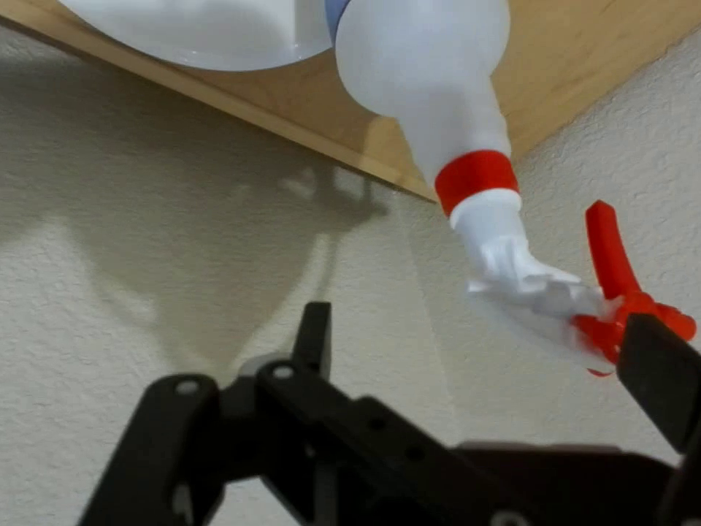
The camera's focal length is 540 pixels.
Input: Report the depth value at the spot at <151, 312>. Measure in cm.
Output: 46.0 centimeters
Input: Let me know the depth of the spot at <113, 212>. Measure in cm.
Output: 48.5 centimeters
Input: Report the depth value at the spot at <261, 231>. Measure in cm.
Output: 59.0 centimeters
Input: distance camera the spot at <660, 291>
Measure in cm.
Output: 51.0 centimeters
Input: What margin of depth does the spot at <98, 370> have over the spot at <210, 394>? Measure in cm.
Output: 30.2 centimeters
